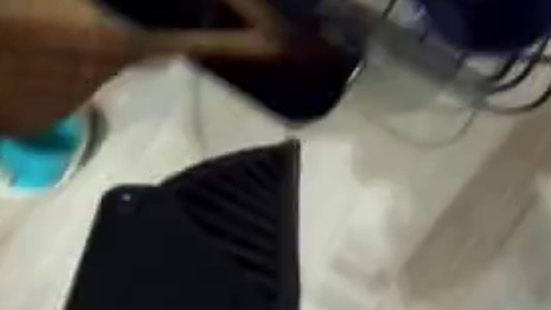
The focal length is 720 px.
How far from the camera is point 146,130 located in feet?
1.61

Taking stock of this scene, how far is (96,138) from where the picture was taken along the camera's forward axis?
498 millimetres

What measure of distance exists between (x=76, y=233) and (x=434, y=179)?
0.801 feet

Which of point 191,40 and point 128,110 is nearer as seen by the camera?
point 191,40

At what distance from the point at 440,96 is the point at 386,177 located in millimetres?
63

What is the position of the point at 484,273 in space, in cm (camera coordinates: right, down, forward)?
(13.4, 7.5, 46.4)

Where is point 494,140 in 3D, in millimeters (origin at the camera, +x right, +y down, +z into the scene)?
(140, -10, 457)

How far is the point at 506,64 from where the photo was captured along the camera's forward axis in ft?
1.47

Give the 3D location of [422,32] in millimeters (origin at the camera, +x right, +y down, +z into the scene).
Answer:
(94, -78, 454)

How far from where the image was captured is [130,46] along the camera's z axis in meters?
0.32

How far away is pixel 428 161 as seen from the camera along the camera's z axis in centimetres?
46.4

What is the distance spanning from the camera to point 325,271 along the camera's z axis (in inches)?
18.90

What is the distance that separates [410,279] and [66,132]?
0.24 metres

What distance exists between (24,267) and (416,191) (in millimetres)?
273

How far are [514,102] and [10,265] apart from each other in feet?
1.17

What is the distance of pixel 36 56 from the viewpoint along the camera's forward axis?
29.6cm

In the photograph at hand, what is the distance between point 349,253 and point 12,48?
26.4cm

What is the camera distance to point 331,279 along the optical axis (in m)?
0.48

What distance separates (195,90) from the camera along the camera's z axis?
48.4 cm

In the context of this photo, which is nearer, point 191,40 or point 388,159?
point 191,40
